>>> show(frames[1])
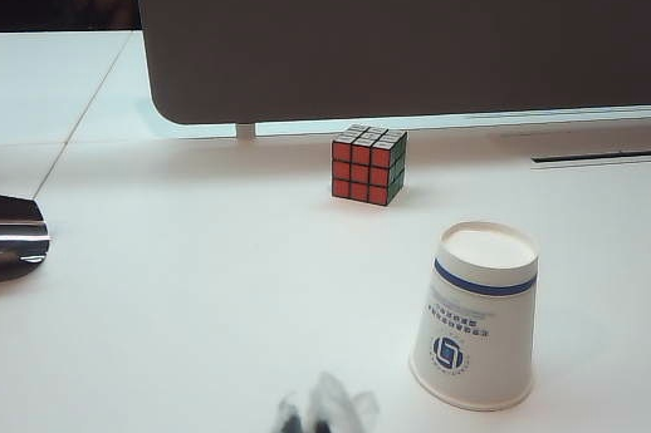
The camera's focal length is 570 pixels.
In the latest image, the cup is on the right.
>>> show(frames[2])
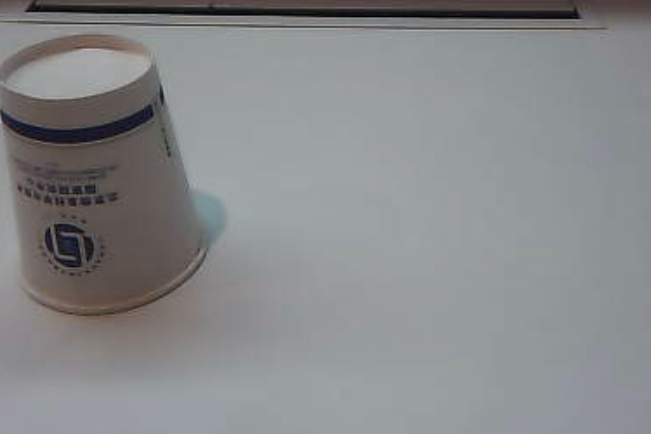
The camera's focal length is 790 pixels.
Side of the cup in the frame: left.
